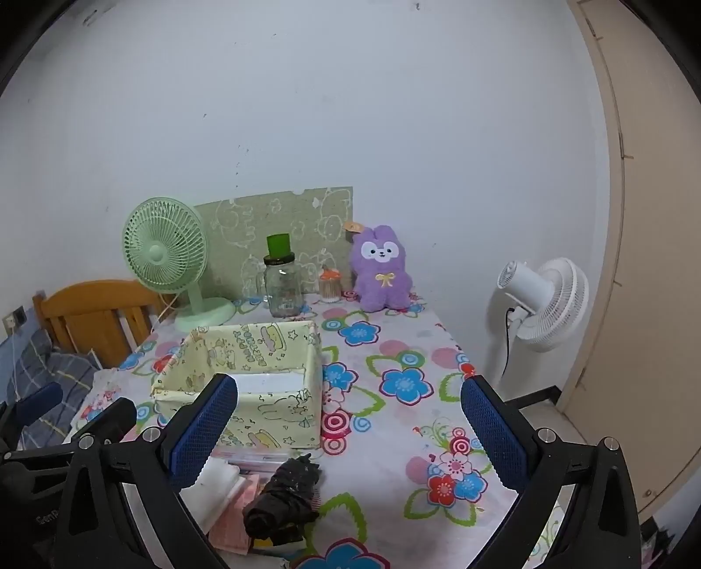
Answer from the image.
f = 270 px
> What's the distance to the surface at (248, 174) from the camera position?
62 centimetres
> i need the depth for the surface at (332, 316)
61 centimetres
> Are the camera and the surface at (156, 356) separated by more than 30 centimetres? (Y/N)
Y
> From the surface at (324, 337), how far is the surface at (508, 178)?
71 centimetres
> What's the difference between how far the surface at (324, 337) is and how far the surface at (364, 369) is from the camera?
10 centimetres
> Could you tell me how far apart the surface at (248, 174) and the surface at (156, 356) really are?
50 centimetres
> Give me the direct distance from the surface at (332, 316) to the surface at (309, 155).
41 centimetres
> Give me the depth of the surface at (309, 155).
61 centimetres
